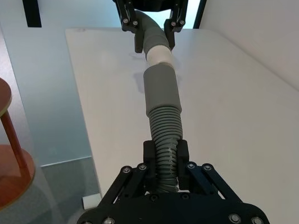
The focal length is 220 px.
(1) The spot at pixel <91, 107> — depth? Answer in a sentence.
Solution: The z-distance from the camera to the spot at pixel <91, 107> is 0.390 metres.
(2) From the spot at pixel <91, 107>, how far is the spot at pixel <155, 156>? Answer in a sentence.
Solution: The distance of the spot at pixel <91, 107> from the spot at pixel <155, 156> is about 0.252 metres.
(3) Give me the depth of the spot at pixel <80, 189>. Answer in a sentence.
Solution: Relative to the camera, the spot at pixel <80, 189> sits at a depth of 1.162 metres.
